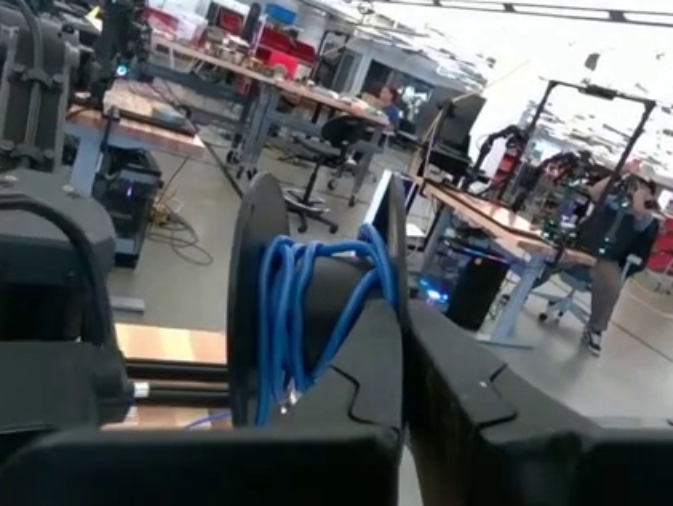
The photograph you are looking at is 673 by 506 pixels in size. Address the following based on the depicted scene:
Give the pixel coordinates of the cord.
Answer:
(318,279)

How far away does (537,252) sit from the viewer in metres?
3.014

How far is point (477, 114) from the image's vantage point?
12.777 ft

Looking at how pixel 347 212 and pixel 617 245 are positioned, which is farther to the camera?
pixel 347 212

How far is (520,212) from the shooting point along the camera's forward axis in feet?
12.051

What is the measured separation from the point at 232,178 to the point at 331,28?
6.373ft

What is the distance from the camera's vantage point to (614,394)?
3292mm

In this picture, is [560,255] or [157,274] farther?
[560,255]

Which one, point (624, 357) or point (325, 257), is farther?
point (624, 357)

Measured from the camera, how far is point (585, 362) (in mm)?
3610

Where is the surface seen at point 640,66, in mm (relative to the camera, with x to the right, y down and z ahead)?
(2852, -1748, 4661)

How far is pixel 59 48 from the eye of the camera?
0.376 metres

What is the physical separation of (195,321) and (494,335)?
6.537 ft

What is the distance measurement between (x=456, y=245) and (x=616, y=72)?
2.801 metres

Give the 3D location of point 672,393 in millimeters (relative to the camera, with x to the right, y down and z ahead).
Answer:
(2410, 1002, 3638)

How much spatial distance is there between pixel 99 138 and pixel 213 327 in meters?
0.981

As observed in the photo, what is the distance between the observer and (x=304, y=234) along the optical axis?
12.956ft

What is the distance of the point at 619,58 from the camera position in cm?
465.3
